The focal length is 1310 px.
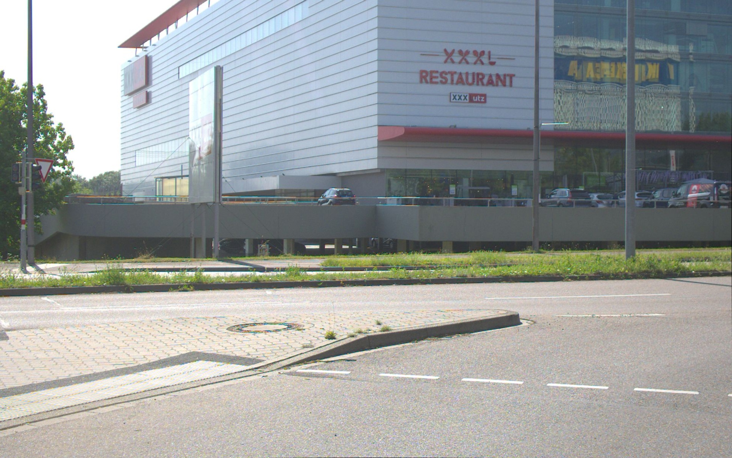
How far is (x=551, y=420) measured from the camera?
29.4 ft

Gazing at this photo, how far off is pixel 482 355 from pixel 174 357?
111 inches

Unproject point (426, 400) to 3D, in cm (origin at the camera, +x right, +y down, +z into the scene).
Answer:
(47, 130, 971)

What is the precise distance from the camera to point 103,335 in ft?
42.5

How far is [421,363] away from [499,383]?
4.26 ft

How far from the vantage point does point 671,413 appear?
935 centimetres

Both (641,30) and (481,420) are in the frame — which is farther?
(641,30)

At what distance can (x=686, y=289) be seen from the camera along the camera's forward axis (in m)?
20.8

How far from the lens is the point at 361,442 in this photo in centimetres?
805

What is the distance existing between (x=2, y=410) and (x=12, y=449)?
1345 mm

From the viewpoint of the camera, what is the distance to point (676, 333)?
14063 mm

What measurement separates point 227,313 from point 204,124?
29416 millimetres

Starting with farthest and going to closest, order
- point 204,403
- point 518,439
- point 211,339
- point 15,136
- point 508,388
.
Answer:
1. point 15,136
2. point 211,339
3. point 508,388
4. point 204,403
5. point 518,439

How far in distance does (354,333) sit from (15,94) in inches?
1757

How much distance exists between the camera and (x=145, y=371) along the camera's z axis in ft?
35.8

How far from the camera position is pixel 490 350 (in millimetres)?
12373

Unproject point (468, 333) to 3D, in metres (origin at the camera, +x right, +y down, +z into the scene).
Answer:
(1.10, 1.13, 13.62)

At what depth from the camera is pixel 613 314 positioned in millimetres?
16118

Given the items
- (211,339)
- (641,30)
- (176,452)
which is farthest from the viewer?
(641,30)

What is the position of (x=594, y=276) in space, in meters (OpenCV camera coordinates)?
(4.16, 0.93, 23.58)

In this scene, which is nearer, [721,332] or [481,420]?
[481,420]

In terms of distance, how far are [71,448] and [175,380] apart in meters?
2.74

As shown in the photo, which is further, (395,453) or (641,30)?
(641,30)
